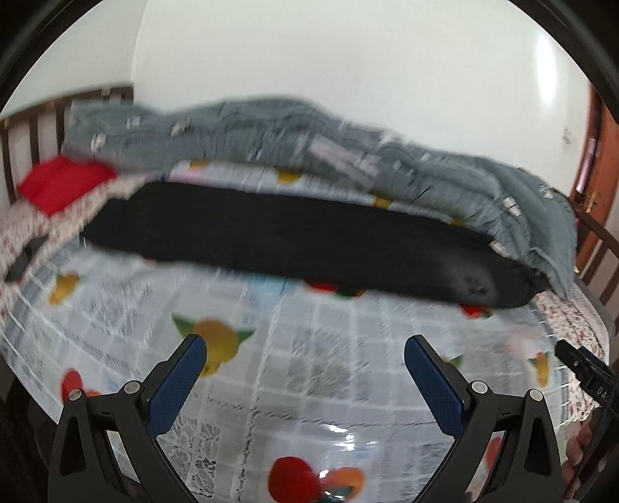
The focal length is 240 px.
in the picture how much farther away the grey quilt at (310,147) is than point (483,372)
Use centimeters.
Around 30.0 centimetres

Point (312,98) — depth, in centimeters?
Around 68.9 centimetres

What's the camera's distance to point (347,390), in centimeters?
Around 19.9 centimetres

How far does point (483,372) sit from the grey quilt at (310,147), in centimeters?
Around 56.1 centimetres

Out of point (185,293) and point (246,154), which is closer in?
Point (185,293)

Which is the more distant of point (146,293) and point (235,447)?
Point (146,293)

